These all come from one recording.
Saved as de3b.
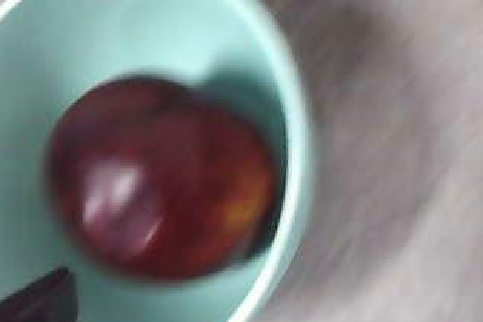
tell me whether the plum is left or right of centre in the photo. left
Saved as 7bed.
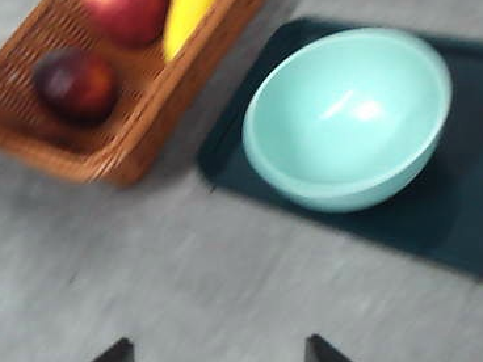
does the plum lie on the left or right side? left
